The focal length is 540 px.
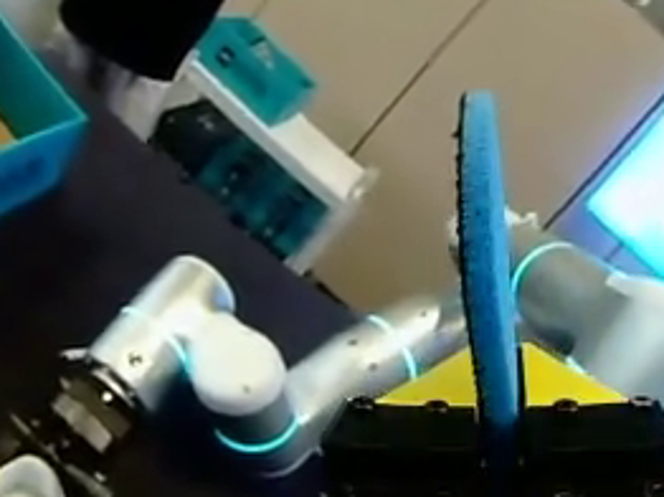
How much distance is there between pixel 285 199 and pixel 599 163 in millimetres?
1183

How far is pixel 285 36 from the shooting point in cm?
221.4

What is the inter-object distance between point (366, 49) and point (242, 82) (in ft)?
2.088

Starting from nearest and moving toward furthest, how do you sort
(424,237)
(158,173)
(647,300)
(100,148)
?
(647,300) → (100,148) → (158,173) → (424,237)

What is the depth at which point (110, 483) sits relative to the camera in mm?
541

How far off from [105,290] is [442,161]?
1613 millimetres

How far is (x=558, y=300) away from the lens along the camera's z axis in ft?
1.504

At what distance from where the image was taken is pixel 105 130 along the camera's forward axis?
1.015 metres

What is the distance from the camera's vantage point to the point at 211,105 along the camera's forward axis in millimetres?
1996

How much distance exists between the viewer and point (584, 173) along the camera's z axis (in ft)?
6.146

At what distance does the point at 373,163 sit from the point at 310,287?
1.180 meters

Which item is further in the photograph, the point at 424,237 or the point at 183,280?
the point at 424,237

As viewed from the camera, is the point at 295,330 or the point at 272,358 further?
the point at 295,330

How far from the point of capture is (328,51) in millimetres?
2164

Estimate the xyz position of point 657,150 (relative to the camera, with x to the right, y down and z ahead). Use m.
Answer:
(1.109, -0.314, 1.573)

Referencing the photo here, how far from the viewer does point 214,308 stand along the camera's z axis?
59.9 cm

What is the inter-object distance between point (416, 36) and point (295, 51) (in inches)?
21.45

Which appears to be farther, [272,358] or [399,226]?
[399,226]

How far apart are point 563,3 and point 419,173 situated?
0.898 metres

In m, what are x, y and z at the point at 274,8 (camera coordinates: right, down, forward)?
(-0.298, -1.020, 2.202)

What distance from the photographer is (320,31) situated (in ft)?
7.071

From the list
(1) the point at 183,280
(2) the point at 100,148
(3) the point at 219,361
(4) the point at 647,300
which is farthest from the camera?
(2) the point at 100,148

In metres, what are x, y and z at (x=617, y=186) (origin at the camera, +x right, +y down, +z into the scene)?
(0.996, -0.200, 1.686)
